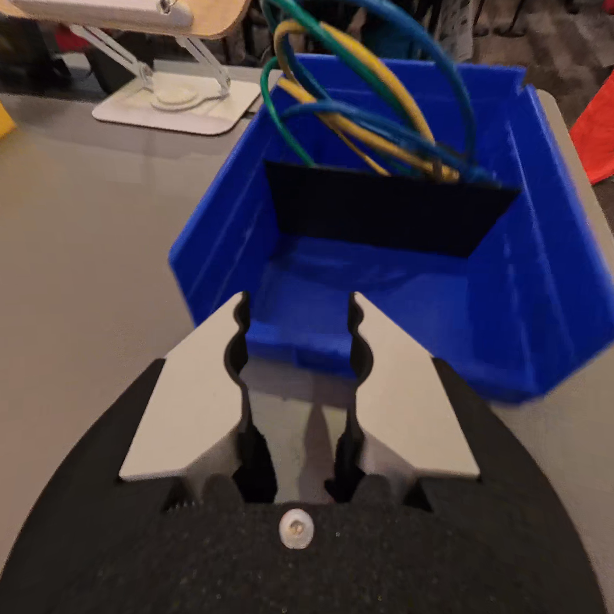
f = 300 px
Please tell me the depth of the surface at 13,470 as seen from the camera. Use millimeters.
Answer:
184
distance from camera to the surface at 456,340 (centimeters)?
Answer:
23.6
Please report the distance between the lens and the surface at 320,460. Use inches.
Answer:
7.4
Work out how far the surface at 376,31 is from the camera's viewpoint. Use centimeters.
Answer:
184.7
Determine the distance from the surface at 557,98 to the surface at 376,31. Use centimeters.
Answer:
118.3
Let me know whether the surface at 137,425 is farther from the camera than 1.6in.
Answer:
yes
